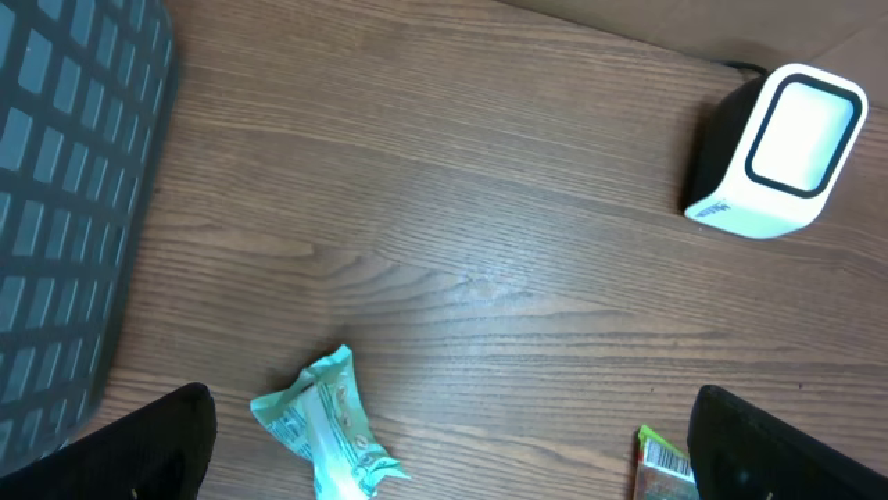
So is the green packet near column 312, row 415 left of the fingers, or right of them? From the hand's current position, the green packet near column 312, row 415 is to the left.
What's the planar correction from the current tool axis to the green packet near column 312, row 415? The sideways and vertical offset from the gripper's axis to the green packet near column 312, row 415 is 9.2 centimeters left and 16.8 centimeters down.
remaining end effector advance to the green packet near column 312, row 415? Only counting the approach direction, the green packet near column 312, row 415 is forward of the fingertip plane by 16.0 centimeters.
